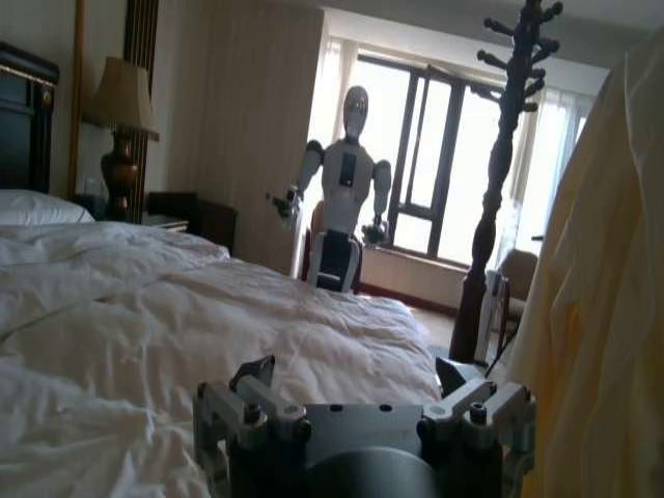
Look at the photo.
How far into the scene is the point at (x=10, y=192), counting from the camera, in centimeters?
Roughly 157.7 cm.
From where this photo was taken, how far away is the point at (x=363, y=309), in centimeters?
It's about 151.0 cm away.
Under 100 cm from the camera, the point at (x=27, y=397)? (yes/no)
yes
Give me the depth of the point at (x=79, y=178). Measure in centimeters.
Estimated at 217.2 cm.
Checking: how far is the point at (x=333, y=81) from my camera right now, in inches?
Looks like 173.1 in.
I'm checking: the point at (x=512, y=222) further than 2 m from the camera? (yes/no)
yes
